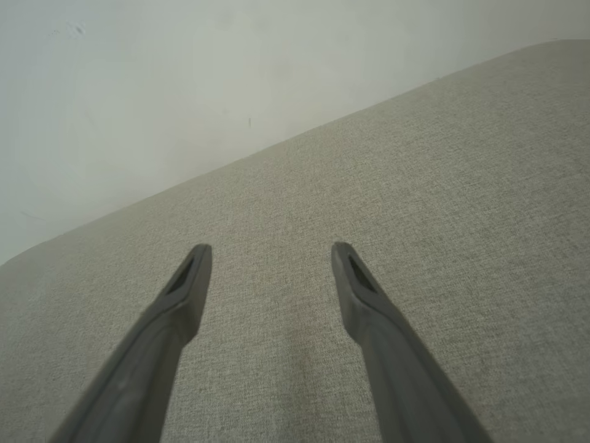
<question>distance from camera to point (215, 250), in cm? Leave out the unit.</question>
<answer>25.9</answer>
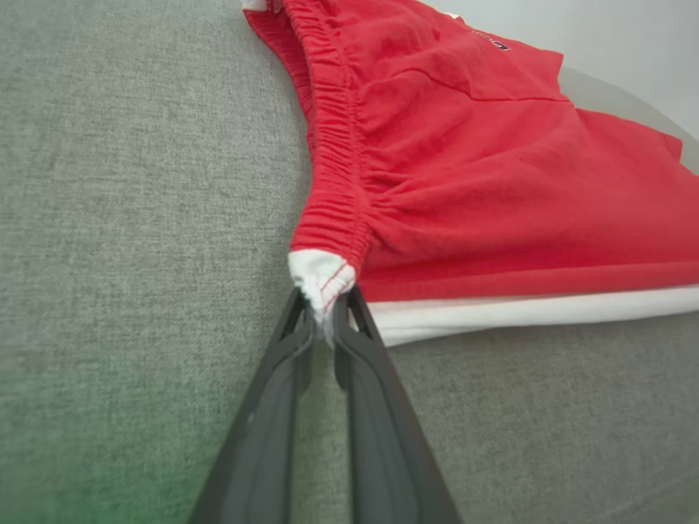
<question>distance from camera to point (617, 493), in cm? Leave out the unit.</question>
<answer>12.5</answer>
